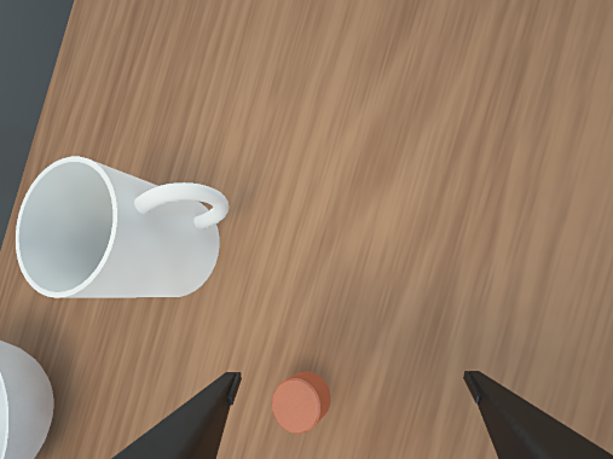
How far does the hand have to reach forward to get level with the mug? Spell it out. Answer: Six centimetres
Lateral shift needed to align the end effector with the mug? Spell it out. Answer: Left by twelve centimetres
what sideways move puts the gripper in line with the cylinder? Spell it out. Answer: Left by three centimetres
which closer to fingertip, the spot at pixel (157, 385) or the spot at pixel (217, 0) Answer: The spot at pixel (157, 385)
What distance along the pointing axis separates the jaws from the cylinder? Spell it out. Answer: Four centimetres
